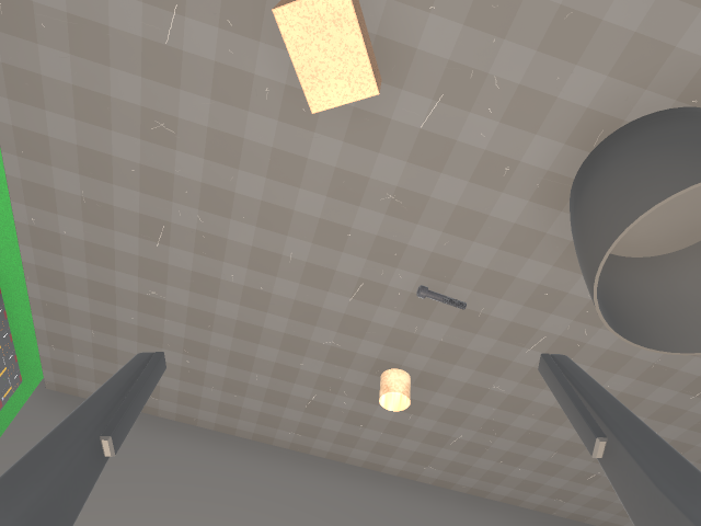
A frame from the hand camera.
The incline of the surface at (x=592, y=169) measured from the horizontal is 81°.
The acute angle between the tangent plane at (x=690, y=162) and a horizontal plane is 89°.
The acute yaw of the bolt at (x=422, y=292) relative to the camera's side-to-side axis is 20°.
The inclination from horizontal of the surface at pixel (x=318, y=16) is 0°.
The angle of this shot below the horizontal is 51°.
